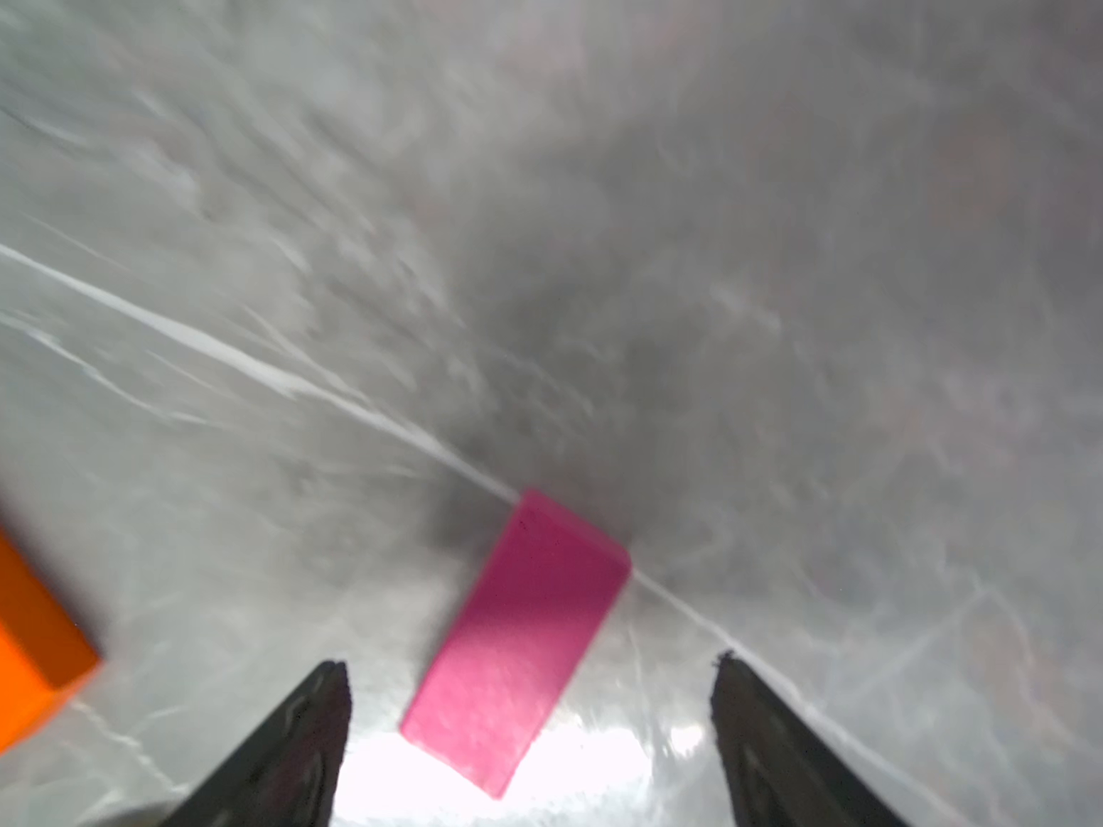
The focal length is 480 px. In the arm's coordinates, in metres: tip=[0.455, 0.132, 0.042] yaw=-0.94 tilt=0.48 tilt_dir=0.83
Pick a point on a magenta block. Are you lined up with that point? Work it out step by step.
Magenta block: at (554, 575)
Going straight down, the gripper lands at: (519, 662)
Gap right in the picture ≈ 0.008 m
Gap up in the picture ≈ 0.018 m
Picture right, in the arm's axes = (cos(yaw), sin(yaw)) = (cos(-0.94), sin(-0.94)) = (0.590, -0.808)
Picture up, in the arm's axes = (-sin(yaw), cos(yaw)) = (0.808, 0.590)
Move = gap right × picture right + gap up × picture up = 0.008 × (0.590, -0.808) + 0.018 × (0.808, 0.590) = (0.019, 0.004) m
New position = tip + move = (0.455, 0.132) + (0.019, 0.004) = (0.474, 0.136) m
Length of the move = √(0.019² + 0.004²) = 0.019 m
Lined up (within 0.02 m)? 0.019 < 0.02, so yes
